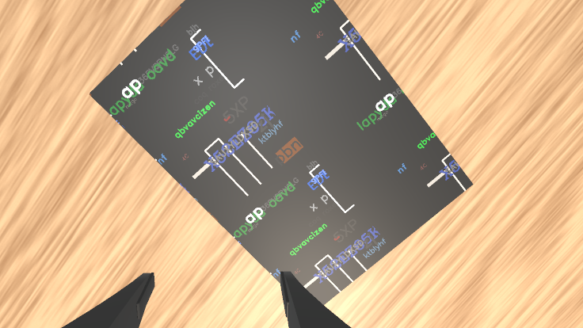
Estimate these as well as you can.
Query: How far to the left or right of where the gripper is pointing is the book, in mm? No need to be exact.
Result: Right by 31 millimetres.
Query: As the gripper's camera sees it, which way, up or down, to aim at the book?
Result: Up.
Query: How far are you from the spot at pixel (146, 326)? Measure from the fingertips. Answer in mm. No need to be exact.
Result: 141 millimetres.
